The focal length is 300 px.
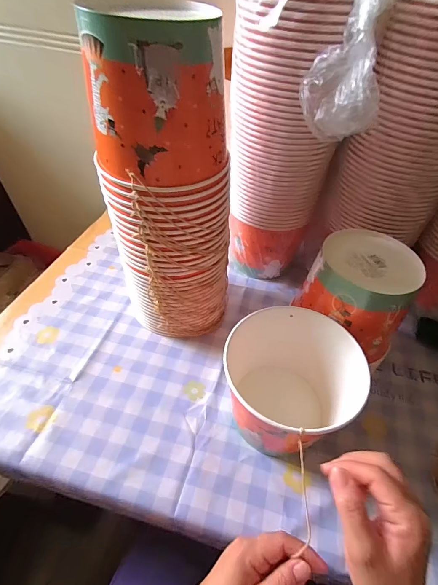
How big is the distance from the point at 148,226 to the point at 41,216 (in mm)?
880

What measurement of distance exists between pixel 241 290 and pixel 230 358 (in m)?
0.22

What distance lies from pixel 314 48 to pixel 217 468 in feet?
1.68

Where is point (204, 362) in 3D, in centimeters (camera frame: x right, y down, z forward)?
(-2.4, 11.5, 49.5)

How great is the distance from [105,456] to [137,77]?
419 mm

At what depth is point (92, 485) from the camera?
36.7cm

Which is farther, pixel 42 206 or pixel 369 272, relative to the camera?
pixel 42 206

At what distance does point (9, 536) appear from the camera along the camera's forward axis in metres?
0.98

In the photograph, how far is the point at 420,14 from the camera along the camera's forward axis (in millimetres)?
319

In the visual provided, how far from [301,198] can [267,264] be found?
0.15 m

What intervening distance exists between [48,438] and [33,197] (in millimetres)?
882

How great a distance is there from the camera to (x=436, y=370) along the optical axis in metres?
0.49

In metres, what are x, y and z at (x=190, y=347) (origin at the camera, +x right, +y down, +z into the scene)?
(-0.047, 0.093, 0.516)

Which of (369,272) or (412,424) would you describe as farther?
(412,424)

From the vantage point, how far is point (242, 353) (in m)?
0.41

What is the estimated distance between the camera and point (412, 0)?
324mm

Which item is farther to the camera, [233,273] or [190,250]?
[233,273]

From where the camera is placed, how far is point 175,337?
52.7 cm

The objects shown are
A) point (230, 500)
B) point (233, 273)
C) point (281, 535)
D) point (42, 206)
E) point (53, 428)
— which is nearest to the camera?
point (281, 535)

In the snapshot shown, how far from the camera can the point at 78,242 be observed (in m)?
0.69

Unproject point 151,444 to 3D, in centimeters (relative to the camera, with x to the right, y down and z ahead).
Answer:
(-8.9, 20.2, 40.2)

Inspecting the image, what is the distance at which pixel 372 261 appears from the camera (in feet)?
1.29

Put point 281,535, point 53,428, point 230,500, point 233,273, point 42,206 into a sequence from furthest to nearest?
point 42,206
point 233,273
point 53,428
point 230,500
point 281,535
